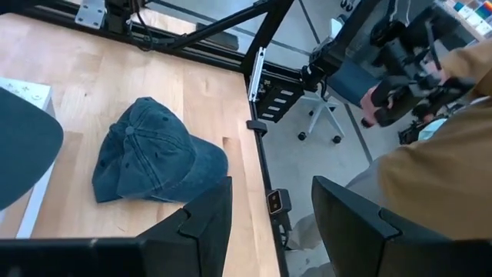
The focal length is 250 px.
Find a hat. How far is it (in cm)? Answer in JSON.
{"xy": [159, 165], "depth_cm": 42.7}
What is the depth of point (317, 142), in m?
2.111
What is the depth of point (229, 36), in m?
0.833
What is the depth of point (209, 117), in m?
0.621
